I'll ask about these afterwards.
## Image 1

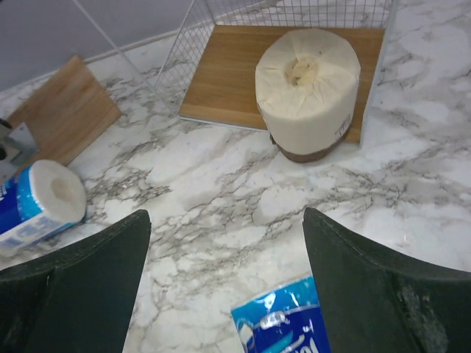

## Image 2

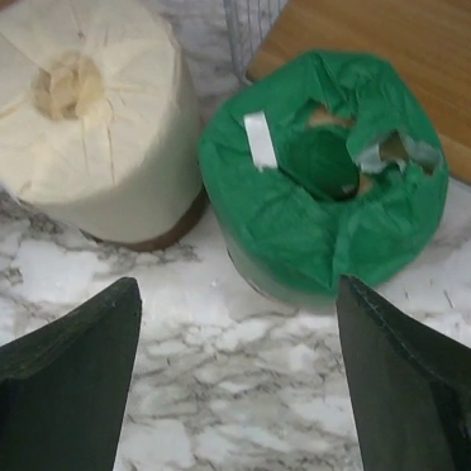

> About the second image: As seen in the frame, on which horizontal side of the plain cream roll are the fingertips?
right
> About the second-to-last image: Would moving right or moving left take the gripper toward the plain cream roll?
right
